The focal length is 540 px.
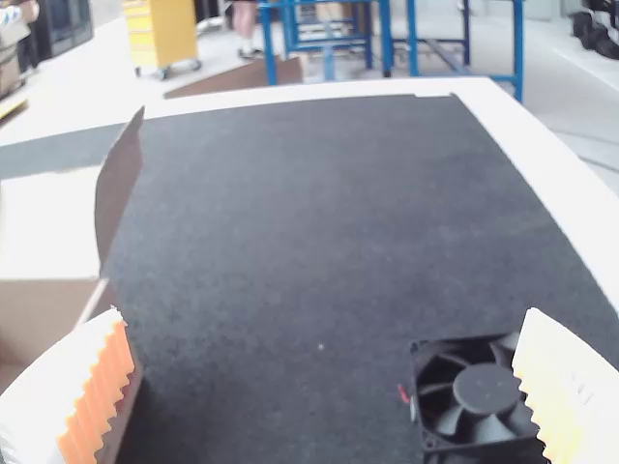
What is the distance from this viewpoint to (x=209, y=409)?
30.9 centimetres

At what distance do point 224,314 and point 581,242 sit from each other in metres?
0.305

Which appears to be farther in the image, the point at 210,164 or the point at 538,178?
the point at 210,164

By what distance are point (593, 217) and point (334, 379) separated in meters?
0.298

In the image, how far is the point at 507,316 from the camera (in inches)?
13.88

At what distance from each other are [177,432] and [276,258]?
174mm

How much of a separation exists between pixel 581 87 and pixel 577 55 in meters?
0.952

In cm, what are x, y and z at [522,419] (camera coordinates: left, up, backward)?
(-11.7, -10.0, -26.6)

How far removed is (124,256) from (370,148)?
0.941 feet

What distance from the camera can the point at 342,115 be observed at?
0.653 m

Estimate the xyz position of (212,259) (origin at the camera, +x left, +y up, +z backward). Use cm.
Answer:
(8.6, -1.3, -43.1)

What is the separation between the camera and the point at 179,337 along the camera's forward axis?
1.182 feet

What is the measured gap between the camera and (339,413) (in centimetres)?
30.1

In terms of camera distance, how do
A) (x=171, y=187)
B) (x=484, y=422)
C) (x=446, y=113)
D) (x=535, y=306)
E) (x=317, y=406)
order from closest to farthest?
1. (x=484, y=422)
2. (x=317, y=406)
3. (x=535, y=306)
4. (x=171, y=187)
5. (x=446, y=113)

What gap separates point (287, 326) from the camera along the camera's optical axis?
36.4 cm

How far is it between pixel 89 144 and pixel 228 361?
0.456 m

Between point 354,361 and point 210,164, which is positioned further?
point 210,164

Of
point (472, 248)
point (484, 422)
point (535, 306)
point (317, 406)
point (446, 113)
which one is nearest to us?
point (484, 422)

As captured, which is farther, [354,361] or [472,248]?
[472,248]

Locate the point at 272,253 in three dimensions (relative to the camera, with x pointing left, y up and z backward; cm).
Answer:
(3.6, -0.8, -43.2)

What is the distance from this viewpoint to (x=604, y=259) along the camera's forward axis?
1.284 ft

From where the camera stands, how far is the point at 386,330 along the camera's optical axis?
355mm

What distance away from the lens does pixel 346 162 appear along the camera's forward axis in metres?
0.547
